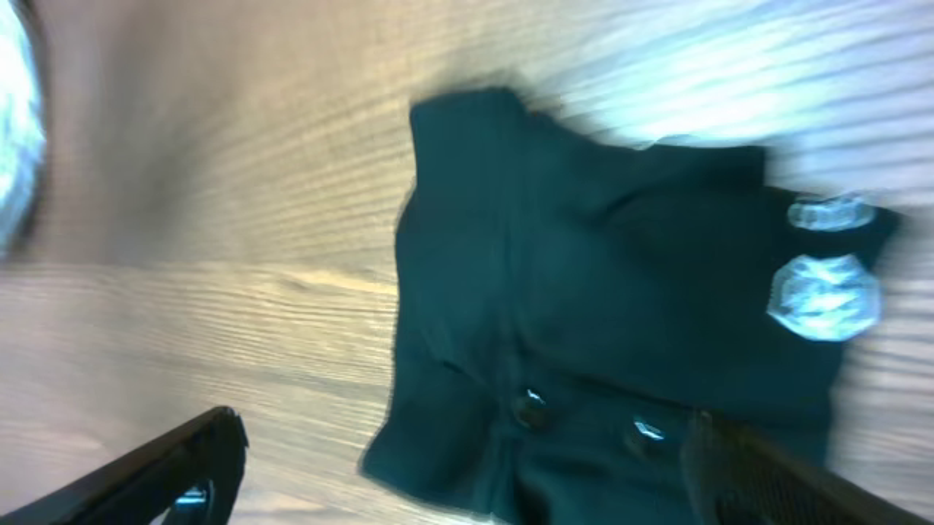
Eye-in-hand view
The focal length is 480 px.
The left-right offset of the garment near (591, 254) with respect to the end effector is 4.2 cm right.
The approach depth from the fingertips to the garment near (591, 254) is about 7.3 cm.
